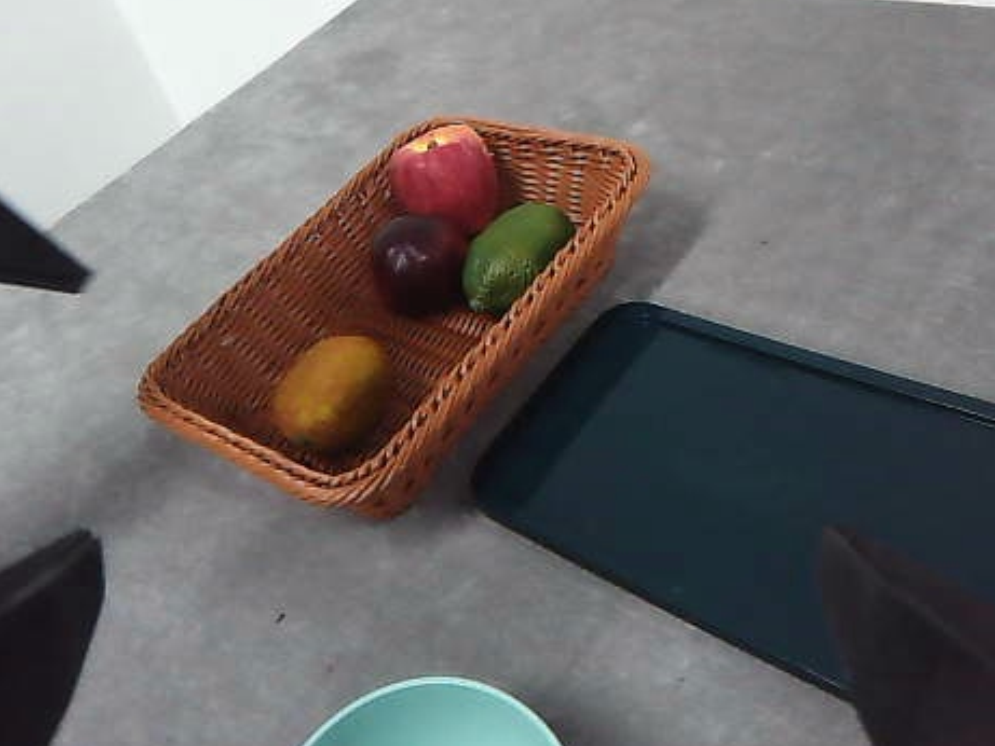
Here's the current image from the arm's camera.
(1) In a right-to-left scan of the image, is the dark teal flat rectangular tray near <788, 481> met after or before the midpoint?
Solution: Before
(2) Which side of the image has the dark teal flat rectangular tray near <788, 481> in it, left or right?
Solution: Right
